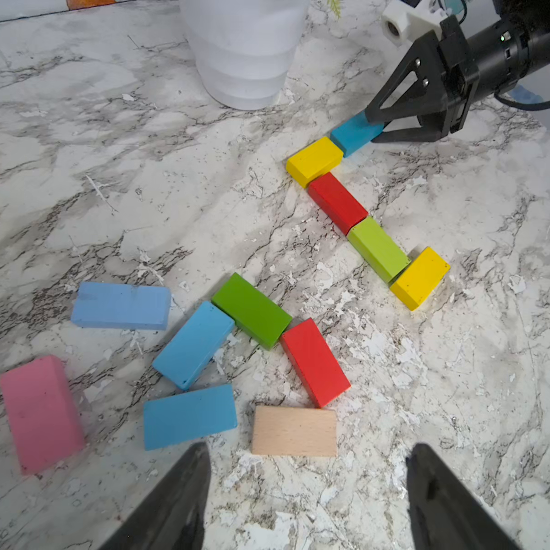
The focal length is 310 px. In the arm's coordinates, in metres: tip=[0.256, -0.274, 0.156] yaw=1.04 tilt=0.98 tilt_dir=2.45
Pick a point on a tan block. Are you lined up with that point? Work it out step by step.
Tan block: pixel (294, 431)
Spot straight below the gripper: (263, 456)
Offset right in the image ≈ 0.021 m
Offset up in the image ≈ 0.014 m
Image right, in the arm's axes = (cos(yaw), sin(yaw)) = (cos(1.04), sin(1.04)) = (0.506, 0.862)
Image up, in the arm's axes = (-sin(yaw), cos(yaw)) = (-0.862, 0.506)
Move = offset right · image right + offset up · image up = 0.021 · (0.506, 0.862) + 0.014 · (-0.862, 0.506) = (-0.001, 0.025) m
Goal = tip + move = (0.256, -0.274) + (-0.001, 0.025) = (0.255, -0.249) m
Distance to move = √((-0.001)² + 0.025²) = 0.025 m
Lined up (within 0.02 m)? 0.025 ≥ 0.02, so no
